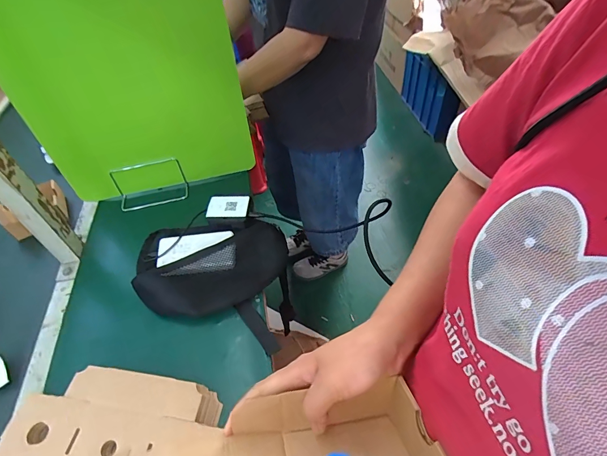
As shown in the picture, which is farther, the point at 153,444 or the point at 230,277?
the point at 230,277

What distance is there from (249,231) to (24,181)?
385mm

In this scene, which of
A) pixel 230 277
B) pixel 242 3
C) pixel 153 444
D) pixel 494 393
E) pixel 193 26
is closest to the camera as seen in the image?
pixel 494 393

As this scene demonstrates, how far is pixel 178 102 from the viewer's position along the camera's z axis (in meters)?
0.542

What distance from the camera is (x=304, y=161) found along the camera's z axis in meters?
0.976

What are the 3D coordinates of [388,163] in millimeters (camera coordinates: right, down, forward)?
(447, -345, 1942)

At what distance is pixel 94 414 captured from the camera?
465mm

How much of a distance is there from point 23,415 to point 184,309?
10.03 inches

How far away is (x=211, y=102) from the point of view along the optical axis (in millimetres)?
582

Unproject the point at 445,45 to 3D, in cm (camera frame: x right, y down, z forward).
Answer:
(56.2, -73.3, 146.8)

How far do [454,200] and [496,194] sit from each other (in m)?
0.155

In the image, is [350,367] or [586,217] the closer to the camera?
[586,217]

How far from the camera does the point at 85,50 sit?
0.409 metres

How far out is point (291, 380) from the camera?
1.040 ft

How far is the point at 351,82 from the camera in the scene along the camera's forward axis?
0.790 meters

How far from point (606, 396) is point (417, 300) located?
172 mm

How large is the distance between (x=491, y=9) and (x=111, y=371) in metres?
1.527

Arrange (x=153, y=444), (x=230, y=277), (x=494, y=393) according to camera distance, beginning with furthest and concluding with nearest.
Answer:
(x=230, y=277) > (x=153, y=444) > (x=494, y=393)

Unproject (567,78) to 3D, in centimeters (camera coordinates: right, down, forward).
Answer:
(15.7, -9.0, 22.6)

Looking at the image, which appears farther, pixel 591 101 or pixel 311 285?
pixel 311 285

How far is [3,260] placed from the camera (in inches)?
39.59

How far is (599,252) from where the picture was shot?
174 mm

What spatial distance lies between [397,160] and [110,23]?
1801 millimetres
